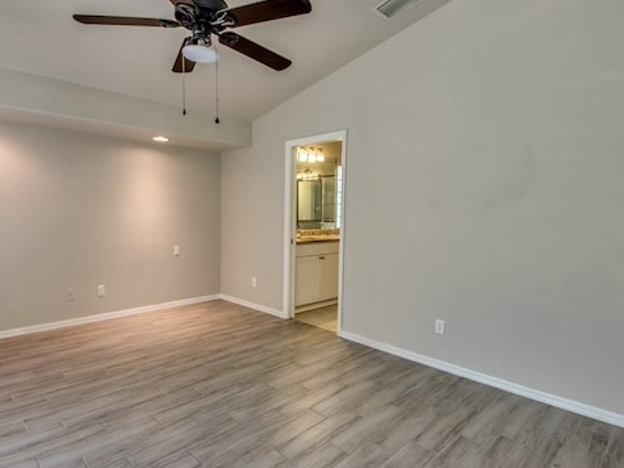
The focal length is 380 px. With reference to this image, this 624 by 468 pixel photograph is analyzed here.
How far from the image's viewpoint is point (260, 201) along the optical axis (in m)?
4.85

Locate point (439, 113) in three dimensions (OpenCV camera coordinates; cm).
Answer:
(107, -102, 321)

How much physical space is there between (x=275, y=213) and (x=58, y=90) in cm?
252

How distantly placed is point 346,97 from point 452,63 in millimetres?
1087

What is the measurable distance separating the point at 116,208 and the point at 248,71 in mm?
2267

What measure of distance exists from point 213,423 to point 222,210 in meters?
3.44

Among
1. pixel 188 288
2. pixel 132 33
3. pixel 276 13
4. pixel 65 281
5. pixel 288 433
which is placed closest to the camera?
pixel 276 13

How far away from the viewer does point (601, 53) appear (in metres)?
2.49

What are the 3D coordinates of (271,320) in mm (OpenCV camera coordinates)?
(-496, 1019, 4583)

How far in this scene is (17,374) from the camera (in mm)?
2960

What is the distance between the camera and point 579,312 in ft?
8.77

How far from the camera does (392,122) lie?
3.51 m

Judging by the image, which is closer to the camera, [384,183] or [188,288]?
[384,183]

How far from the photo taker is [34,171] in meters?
3.76

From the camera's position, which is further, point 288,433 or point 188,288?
point 188,288

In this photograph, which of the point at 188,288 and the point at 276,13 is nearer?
the point at 276,13

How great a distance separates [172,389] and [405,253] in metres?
2.22

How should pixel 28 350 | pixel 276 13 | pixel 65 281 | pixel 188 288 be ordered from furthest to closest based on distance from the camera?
pixel 188 288 → pixel 65 281 → pixel 28 350 → pixel 276 13

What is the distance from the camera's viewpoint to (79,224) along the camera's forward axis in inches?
161

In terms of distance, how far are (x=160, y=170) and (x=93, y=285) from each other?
1.58m

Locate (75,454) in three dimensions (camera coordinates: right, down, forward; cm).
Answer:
(-128, 119, 206)

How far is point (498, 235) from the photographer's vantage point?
2.97 metres

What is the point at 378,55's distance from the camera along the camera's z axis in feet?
11.6
